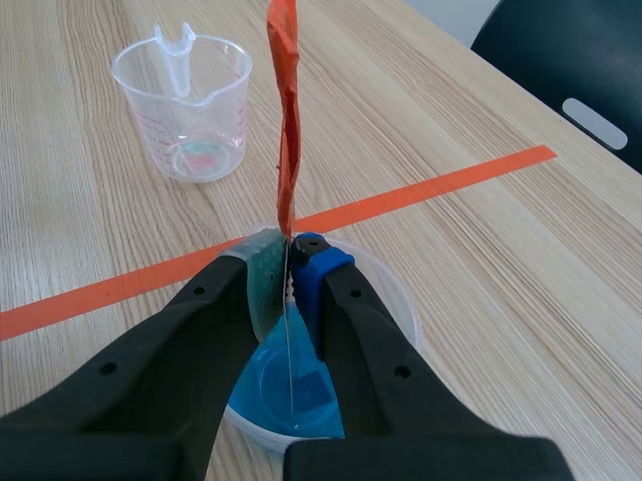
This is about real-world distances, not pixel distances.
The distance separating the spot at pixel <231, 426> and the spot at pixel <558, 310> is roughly 23 centimetres.
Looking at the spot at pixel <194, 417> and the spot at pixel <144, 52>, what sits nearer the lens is the spot at pixel <194, 417>.
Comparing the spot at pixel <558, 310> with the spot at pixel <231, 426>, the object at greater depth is the spot at pixel <558, 310>.
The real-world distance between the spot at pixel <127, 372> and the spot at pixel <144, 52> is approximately 29 centimetres.
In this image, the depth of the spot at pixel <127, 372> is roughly 6 centimetres.
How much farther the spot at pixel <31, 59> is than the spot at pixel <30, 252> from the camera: 14 centimetres.
